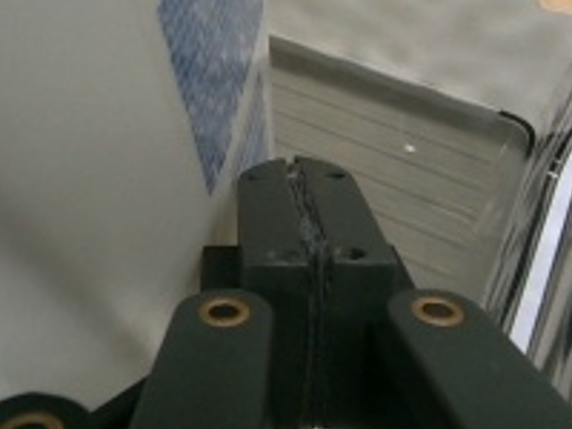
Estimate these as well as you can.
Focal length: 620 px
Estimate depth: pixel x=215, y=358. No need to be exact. Roughly 6 centimeters.
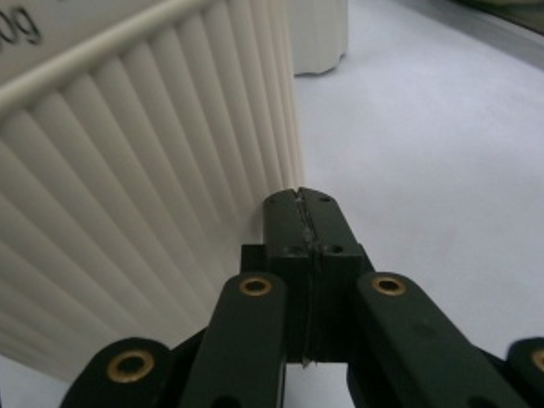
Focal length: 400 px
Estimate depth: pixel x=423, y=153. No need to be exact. Roughly 18 centimeters.
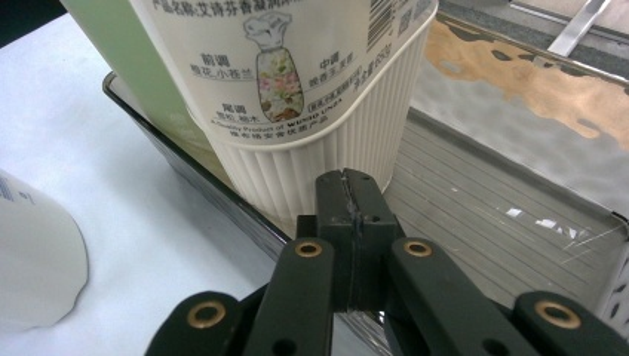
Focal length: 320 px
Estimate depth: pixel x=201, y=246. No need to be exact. Roughly 20 centimeters.
